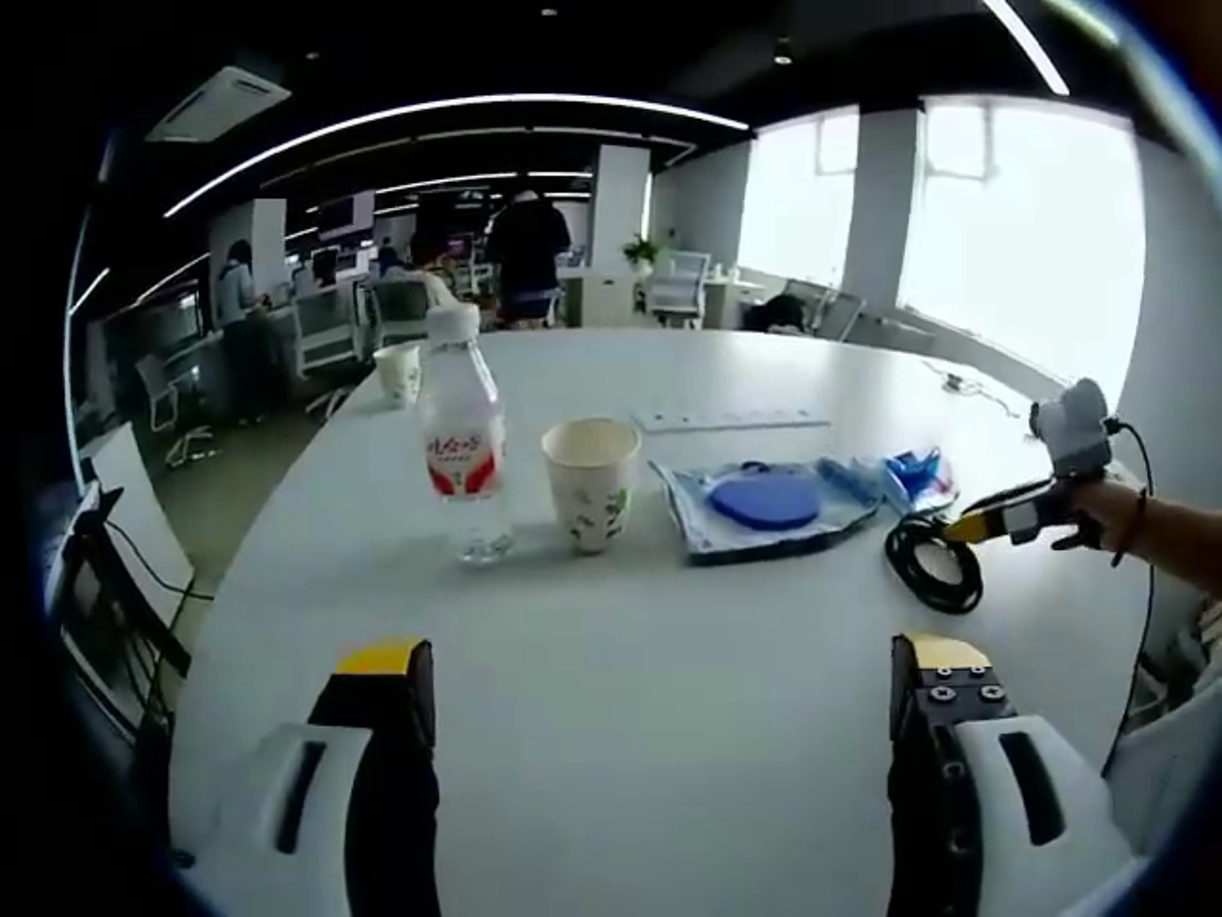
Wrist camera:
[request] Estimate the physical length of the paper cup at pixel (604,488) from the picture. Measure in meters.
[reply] About 0.100 meters
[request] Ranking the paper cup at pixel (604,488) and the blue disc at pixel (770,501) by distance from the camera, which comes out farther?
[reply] The blue disc
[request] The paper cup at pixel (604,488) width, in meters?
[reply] About 0.056 meters
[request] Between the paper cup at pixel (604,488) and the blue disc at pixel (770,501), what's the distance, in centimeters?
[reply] About 16.4 centimeters
